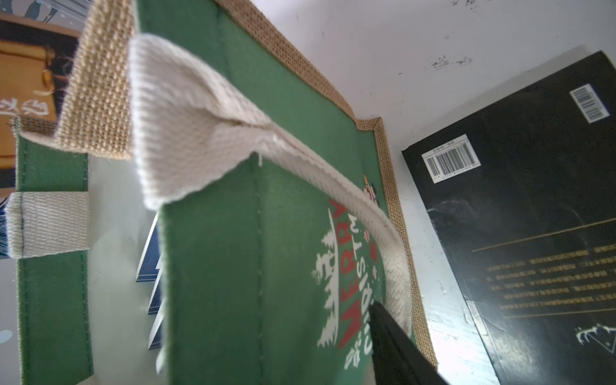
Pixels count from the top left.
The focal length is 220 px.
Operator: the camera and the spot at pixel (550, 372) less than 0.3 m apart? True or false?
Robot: True.
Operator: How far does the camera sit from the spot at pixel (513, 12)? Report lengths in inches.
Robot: 7.5
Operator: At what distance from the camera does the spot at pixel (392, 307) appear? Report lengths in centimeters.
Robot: 11.9
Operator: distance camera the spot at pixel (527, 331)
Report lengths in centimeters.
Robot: 17.3
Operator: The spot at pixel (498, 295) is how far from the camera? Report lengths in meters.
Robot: 0.182
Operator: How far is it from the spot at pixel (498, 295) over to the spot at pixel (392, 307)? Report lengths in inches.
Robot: 5.2
